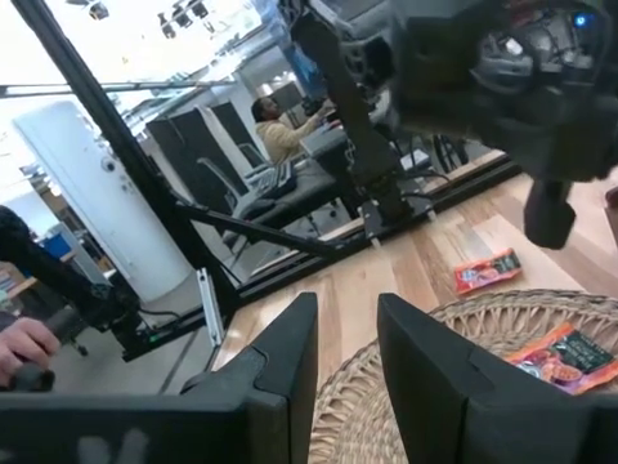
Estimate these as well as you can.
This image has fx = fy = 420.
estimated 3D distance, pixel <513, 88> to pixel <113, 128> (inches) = 26
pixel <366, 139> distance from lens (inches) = 26
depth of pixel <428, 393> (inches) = 3
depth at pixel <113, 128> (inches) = 28
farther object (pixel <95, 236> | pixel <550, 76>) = pixel <95, 236>
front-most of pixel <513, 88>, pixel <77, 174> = pixel <513, 88>
